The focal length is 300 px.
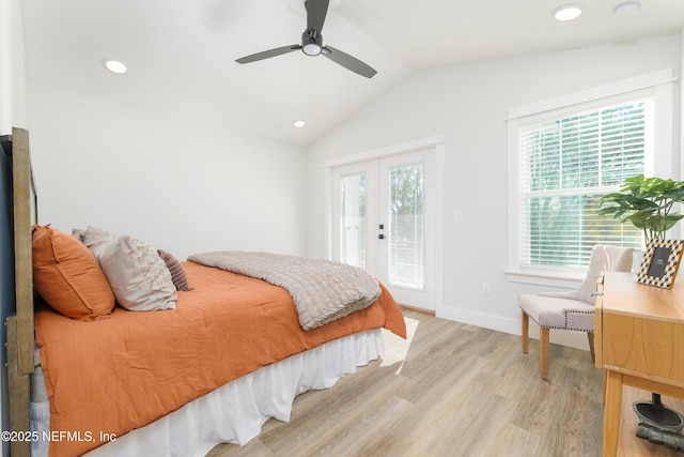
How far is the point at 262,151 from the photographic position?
14.3ft

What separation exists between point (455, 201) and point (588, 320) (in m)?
1.61

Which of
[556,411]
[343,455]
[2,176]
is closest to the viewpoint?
[2,176]

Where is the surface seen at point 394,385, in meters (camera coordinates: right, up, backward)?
(0.34, -1.02, -1.92)

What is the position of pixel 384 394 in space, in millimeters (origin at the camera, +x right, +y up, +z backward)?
(259, -1017, -1828)

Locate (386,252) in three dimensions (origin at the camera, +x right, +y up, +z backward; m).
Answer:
(0.58, -0.31, -3.89)

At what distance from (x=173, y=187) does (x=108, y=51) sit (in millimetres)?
1408

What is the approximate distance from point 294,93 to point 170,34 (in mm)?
1370

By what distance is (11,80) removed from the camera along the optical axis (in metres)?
1.39

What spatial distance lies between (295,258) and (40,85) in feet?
9.23

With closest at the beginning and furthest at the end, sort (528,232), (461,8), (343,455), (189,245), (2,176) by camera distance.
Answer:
1. (2,176)
2. (343,455)
3. (461,8)
4. (528,232)
5. (189,245)

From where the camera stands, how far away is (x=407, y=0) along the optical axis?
218 cm

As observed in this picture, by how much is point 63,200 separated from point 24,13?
1.50 meters

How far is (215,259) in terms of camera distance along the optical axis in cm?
259

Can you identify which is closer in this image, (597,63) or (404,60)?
(597,63)

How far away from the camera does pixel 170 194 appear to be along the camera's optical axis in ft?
11.4

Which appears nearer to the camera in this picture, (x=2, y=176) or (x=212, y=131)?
(x=2, y=176)

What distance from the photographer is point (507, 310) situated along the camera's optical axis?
112 inches

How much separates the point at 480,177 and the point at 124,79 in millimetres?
3595

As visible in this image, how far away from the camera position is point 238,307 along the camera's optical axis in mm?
1465

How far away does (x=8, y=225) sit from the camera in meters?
1.07

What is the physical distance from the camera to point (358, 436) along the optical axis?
149 cm
